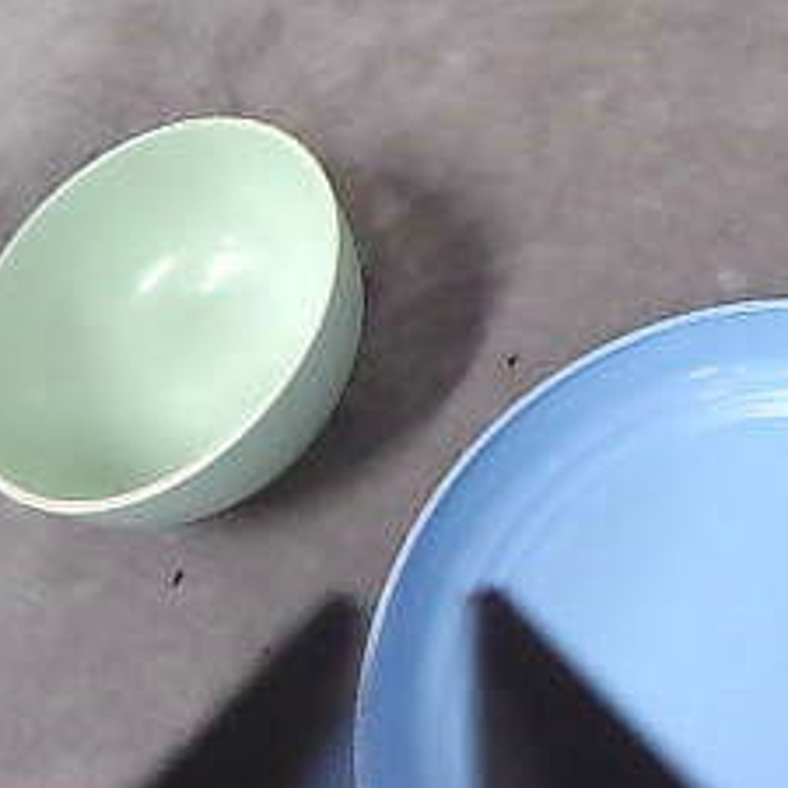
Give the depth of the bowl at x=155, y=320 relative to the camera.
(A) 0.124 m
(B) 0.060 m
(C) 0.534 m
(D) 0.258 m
(C) 0.534 m
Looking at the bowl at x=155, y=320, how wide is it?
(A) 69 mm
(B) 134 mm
(B) 134 mm
